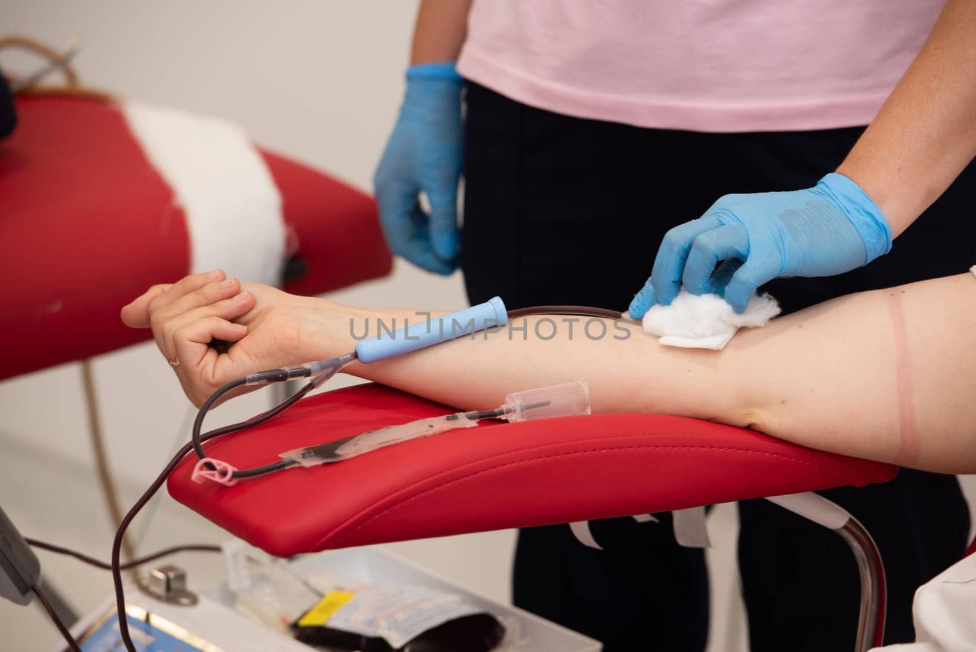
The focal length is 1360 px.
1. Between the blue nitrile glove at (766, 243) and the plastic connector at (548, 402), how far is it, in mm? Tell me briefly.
Estimated: 184 mm.
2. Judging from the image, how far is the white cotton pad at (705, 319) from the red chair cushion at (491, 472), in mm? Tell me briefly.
About 218 mm apart.
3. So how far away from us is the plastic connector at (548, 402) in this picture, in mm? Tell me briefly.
The plastic connector at (548, 402) sits about 929 mm away.
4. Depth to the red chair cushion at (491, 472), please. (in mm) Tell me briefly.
Somewhere near 816 mm.
